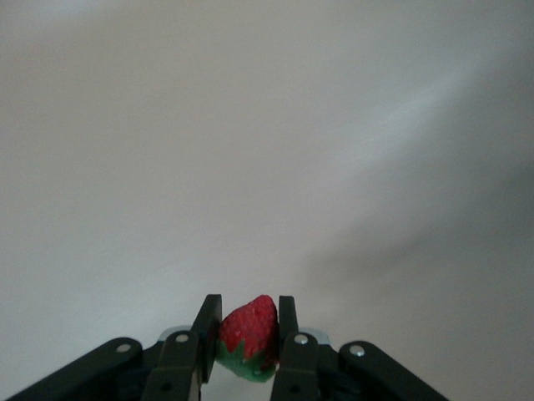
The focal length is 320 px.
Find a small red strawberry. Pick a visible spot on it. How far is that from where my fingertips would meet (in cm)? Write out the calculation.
Where the fingertips would meet: at (249, 326), depth ≈ 16.4 cm
Small red strawberry: at (248, 336), depth ≈ 12.7 cm
Forward = object depth − fingertip depth = 12.7 − 16.4 = -3.7 cm
Right of the fingertips ≈ 0.2 cm
Down from the fingertips ≈ -1.0 cm
Total distance = √(forward² + right² + down²) = √((-3.7)² + 0.2² + (-1.0)²) = 3.8 cm
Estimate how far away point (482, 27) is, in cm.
25.0
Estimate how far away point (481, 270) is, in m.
0.234
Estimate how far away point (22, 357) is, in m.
0.277
